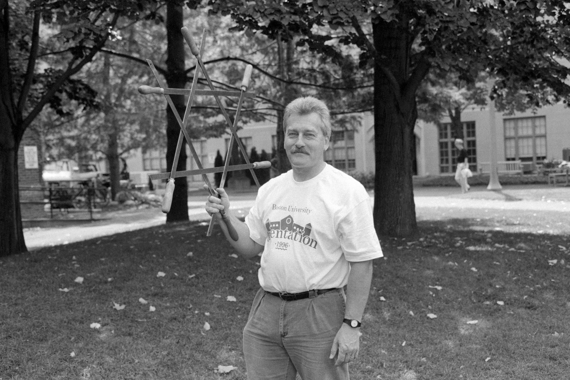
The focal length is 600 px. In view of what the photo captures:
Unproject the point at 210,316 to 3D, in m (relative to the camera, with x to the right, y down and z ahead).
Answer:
(-0.72, 1.22, 5.82)

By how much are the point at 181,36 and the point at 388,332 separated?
9234 mm

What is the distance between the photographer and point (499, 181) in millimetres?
24953

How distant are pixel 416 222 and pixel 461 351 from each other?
5915 millimetres

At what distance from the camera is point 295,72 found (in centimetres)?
1341

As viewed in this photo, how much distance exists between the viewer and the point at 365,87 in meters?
12.0

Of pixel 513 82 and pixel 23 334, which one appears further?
pixel 513 82

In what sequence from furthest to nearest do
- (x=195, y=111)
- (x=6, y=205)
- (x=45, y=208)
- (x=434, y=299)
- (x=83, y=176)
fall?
(x=83, y=176)
(x=45, y=208)
(x=195, y=111)
(x=6, y=205)
(x=434, y=299)

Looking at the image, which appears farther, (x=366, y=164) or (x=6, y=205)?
(x=366, y=164)

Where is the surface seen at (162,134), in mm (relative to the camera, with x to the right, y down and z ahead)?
(-4854, -2199, 23891)

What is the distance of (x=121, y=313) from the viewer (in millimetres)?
5789

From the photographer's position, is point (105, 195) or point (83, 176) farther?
point (83, 176)

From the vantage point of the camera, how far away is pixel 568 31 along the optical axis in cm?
869

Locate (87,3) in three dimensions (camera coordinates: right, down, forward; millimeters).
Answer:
(-2542, -2401, 7777)

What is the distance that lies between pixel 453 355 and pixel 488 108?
2935 centimetres

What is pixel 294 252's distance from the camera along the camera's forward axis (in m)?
2.75

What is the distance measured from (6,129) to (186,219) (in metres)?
4.49

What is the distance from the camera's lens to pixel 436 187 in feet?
87.1

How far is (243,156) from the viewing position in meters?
3.06

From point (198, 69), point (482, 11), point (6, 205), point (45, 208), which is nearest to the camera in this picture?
point (198, 69)

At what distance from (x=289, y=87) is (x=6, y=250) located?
7.29 meters

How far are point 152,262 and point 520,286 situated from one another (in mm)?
4464

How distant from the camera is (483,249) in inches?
343
